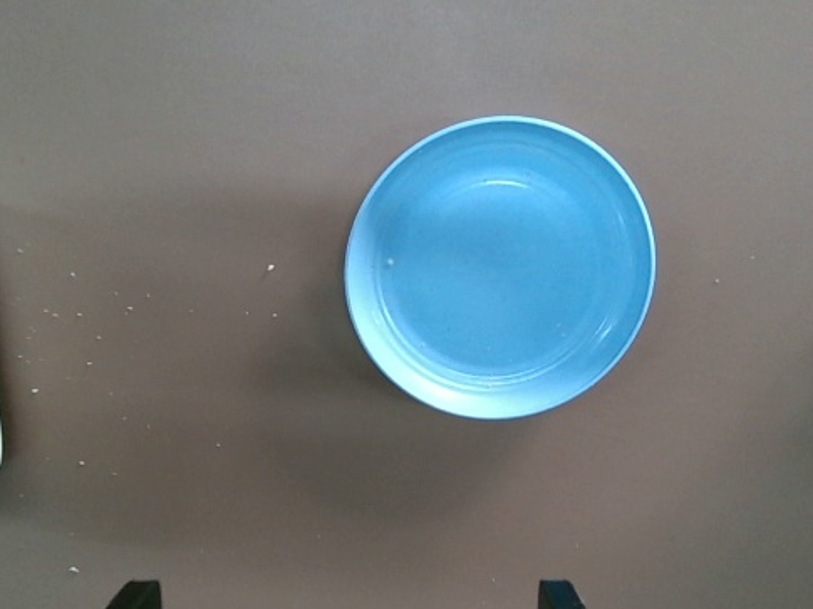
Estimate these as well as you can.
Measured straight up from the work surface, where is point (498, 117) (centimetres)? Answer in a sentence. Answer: It's 2.1 cm up.
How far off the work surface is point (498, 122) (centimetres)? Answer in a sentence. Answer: Its height is 2.1 cm.
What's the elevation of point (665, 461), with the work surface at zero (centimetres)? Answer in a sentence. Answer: It's 0.0 cm up.
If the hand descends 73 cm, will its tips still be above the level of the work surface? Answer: No
